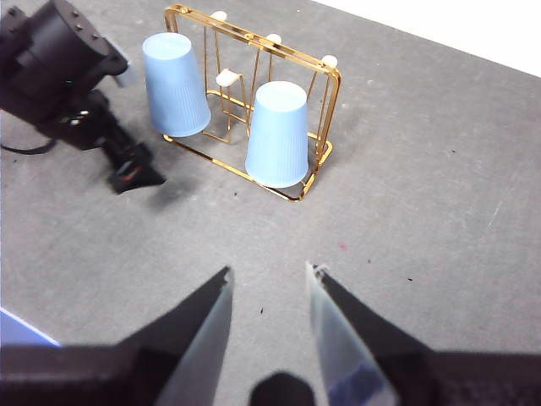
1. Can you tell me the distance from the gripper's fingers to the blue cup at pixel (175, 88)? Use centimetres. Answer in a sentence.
The distance from the fingertips to the blue cup at pixel (175, 88) is 36.0cm.
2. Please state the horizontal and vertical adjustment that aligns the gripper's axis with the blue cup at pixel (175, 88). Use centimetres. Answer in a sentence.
The sideways and vertical offset from the gripper's axis to the blue cup at pixel (175, 88) is 11.6cm left and 3.5cm up.
